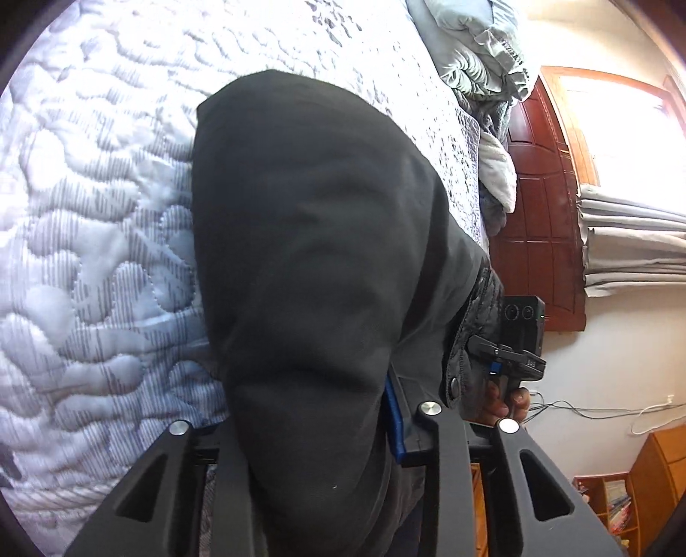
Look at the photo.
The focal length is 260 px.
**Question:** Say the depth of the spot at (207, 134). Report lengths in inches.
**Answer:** 2.8 in

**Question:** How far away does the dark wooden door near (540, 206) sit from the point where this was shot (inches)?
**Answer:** 38.5 in

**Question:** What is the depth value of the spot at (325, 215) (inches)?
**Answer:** 2.8 in

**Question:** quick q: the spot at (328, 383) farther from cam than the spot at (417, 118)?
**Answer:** nope

